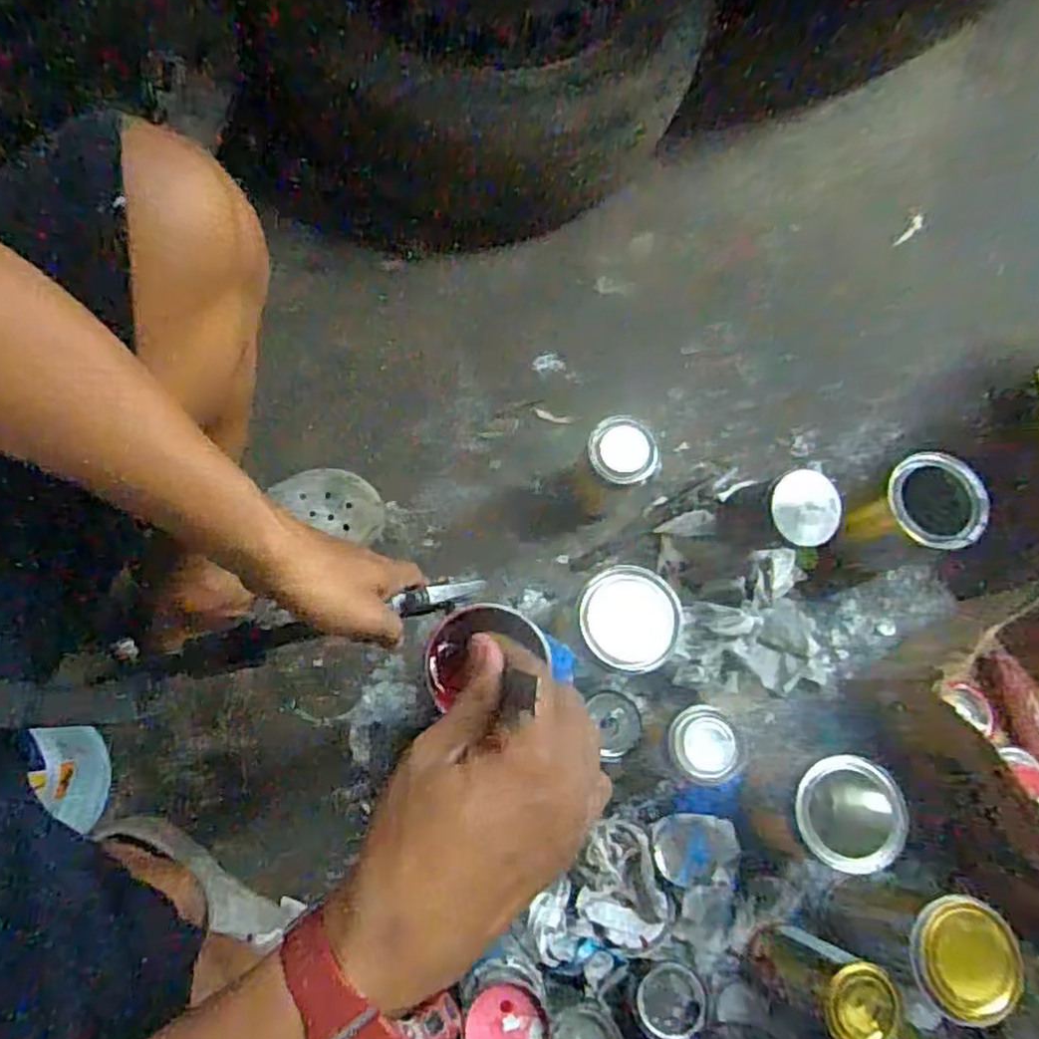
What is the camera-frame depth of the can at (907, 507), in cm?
81.6
